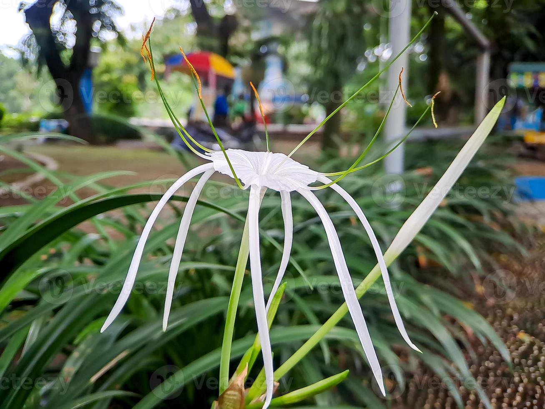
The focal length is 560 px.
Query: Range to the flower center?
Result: 318mm.
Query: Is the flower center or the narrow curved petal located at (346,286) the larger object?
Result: The narrow curved petal.
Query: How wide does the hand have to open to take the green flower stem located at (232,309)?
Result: 5mm.
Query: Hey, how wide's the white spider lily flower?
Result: 162mm.
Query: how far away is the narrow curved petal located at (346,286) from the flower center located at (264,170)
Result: 80mm.
